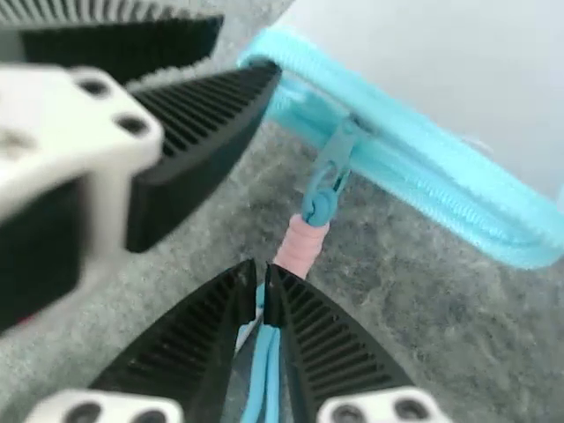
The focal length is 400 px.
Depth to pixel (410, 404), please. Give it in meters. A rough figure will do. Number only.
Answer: 0.08
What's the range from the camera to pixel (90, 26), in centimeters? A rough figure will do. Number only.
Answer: 10
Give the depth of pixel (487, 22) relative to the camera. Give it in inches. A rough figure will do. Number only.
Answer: 8
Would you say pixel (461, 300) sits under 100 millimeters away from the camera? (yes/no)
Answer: No
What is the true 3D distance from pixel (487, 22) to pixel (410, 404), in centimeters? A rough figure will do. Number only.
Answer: 19
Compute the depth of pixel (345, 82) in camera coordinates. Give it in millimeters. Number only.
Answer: 134
